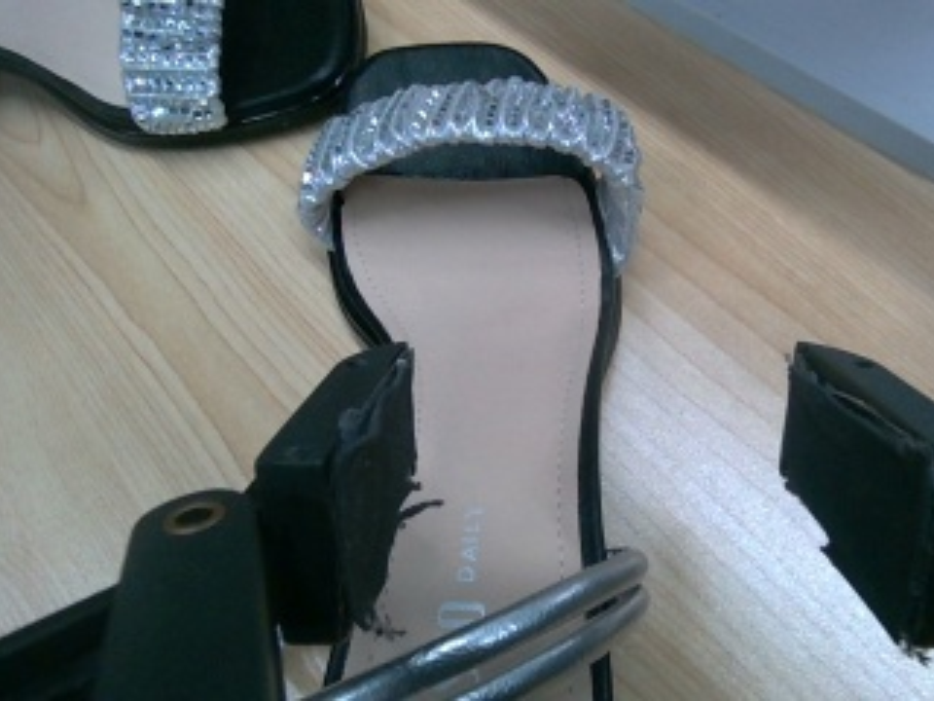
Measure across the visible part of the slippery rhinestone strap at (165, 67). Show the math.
Real span ~ 2.8 cm
Opposite edges: (124, 67), (217, 67)
Apparent span = 217 - 124 = 93 px
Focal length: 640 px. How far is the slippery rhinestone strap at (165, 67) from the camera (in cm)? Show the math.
Depth = focal length * real span / apparent span = 640 * 2.8 / 93 = 19.3 cm
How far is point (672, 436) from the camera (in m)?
0.175
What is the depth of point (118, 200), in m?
0.224
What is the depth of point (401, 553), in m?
0.124
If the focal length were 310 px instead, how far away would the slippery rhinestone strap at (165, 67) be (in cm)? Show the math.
Depth = focal length * real span / apparent span = 310 * 2.8 / 93 = 9.3 cm
